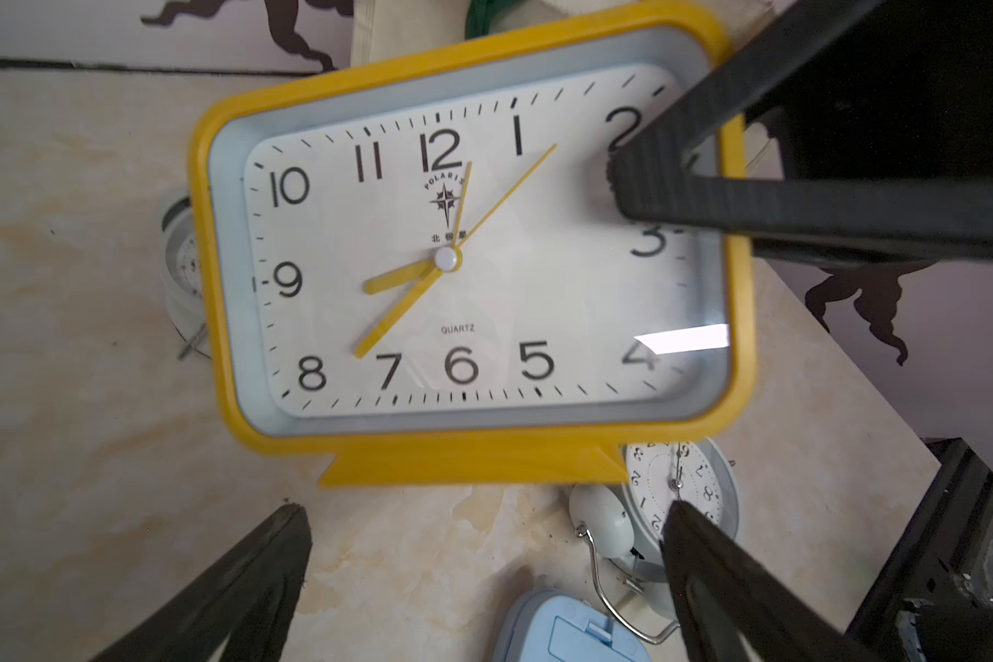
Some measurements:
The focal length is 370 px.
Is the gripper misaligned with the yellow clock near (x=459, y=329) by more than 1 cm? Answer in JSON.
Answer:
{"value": true}
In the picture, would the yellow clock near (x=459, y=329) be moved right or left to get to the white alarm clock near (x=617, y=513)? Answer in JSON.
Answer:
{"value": "right"}
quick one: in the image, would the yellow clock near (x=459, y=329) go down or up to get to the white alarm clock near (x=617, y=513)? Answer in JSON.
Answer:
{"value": "down"}
